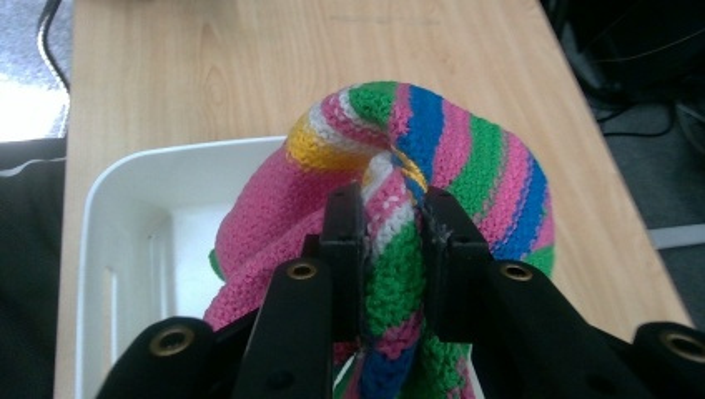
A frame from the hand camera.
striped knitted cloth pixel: (466, 157)
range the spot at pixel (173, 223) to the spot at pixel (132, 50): 18.6 cm.
